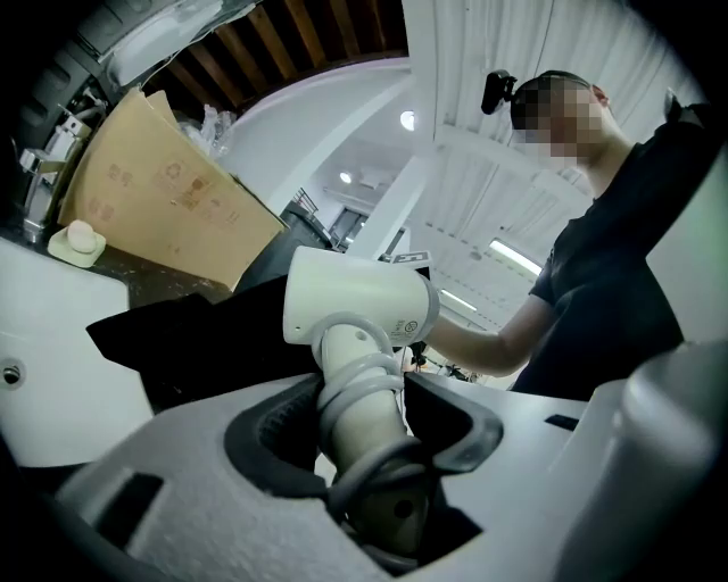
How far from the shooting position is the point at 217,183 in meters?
0.28

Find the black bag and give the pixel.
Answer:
(192, 331)

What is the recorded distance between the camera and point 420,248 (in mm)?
3863

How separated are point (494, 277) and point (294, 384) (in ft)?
13.37

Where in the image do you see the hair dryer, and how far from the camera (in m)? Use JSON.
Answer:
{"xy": [357, 306], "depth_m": 0.116}

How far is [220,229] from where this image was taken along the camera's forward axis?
34.7cm

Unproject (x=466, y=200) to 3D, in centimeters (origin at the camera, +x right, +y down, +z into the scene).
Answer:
(138.8, -119.5, 194.8)

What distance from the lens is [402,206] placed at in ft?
4.80

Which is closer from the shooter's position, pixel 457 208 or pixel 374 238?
pixel 374 238

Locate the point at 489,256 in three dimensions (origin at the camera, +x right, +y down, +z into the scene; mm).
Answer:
(2259, -594, 2641)

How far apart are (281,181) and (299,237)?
0.44 metres

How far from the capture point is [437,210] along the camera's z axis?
8.167 ft

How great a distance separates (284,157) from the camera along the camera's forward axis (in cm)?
68.9

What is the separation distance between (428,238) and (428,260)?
348.3 cm

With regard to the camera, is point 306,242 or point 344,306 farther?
point 306,242

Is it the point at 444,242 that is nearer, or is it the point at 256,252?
the point at 256,252

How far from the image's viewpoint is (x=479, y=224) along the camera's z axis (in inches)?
85.91

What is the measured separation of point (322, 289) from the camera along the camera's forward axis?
0.364 ft

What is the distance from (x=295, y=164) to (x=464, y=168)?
189.9 centimetres
